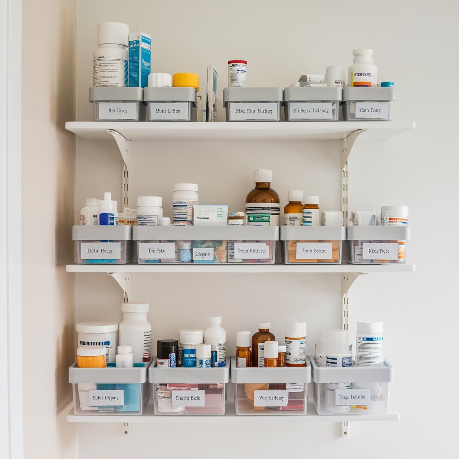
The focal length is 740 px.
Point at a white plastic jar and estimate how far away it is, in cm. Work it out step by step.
Position in the image: (111, 55)
Edges: (108, 86), (114, 22)
Apparent span = √((114 - 108)² + (86 - 22)²) = 64 px
Physical span ≈ 13.2 cm
Depth = focal length × physical span / apparent span = 740 × 13.2 / 64 = 152.6 cm
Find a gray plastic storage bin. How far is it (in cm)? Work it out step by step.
Position in the image: (205, 245)
Edges: (136, 244), (274, 245)
Apparent span = √((274 - 136)² + (245 - 244)²) = 138 px
Physical span ≈ 28.3 cm
Depth = focal length × physical span / apparent span = 740 × 28.3 / 138 = 151.8 cm
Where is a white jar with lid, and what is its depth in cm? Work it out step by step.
Position in the image: (184, 203)
Edges: (180, 225), (187, 183)
Apparent span = √((187 - 180)² + (225 - 183)²) = 43 px
Physical span ≈ 8.9 cm
Depth = focal length × physical span / apparent span = 740 × 8.9 / 43 = 153.2 cm
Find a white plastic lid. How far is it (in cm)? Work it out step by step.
Position in the image: (96, 326)
Edges: (75, 327), (117, 326)
Apparent span = √((117 - 75)² + (327 - 326)²) = 42 px
Physical span ≈ 8.9 cm
Depth = focal length × physical span / apparent span = 740 × 8.9 / 42 = 156.8 cm
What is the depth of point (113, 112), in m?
1.534
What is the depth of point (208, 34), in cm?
167.9
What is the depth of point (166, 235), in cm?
151.4
